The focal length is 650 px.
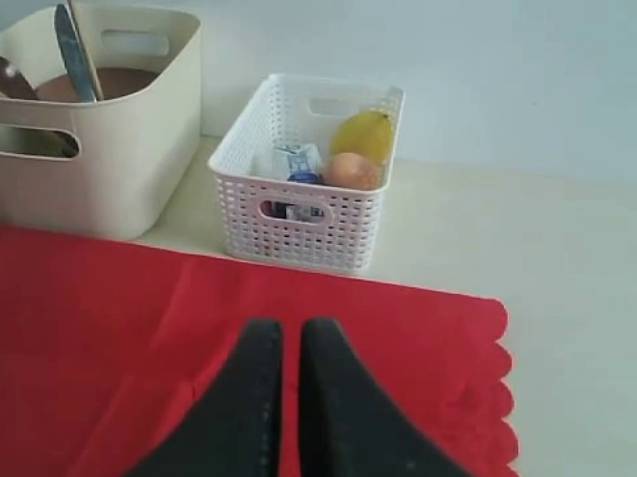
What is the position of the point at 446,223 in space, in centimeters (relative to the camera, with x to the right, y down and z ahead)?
(11.9, -1.5, 61.6)

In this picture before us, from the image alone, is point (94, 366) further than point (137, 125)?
No

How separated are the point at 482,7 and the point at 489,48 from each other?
0.04 m

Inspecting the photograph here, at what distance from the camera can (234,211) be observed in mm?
531

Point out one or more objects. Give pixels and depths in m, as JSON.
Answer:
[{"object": "cream bin", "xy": [94, 177], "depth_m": 0.517}]

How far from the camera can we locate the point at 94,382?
0.44 metres

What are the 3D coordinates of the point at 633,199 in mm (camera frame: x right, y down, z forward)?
(312, -40, 666)

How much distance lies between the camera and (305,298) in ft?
1.66

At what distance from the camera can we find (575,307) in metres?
0.53

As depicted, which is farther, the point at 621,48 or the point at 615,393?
the point at 621,48

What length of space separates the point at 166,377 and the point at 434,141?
0.39 m

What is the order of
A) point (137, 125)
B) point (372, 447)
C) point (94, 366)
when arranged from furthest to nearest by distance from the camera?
point (137, 125) → point (94, 366) → point (372, 447)

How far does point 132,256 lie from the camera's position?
53.7cm

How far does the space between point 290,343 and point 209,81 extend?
0.35 m

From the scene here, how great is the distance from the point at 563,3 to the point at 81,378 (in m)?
0.51

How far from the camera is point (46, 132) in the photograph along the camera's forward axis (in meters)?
0.52

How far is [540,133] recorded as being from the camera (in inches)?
26.19

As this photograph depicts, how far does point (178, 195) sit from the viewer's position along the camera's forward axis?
63.6 cm
